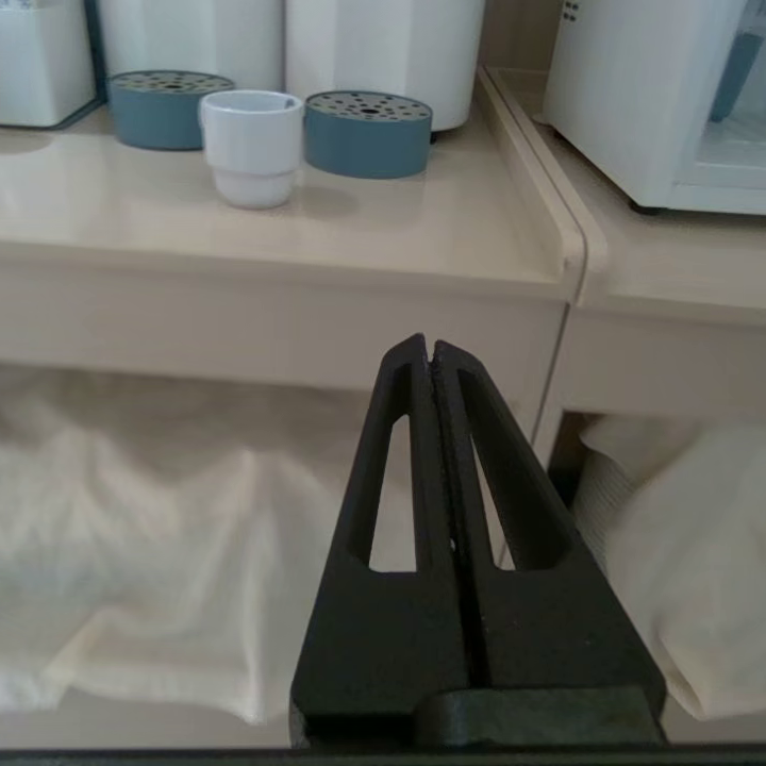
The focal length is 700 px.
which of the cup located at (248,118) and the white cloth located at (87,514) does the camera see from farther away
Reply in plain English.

Of the cup located at (248,118) and the white cloth located at (87,514), the one farther from the camera is the white cloth.

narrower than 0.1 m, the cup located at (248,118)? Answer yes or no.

Yes

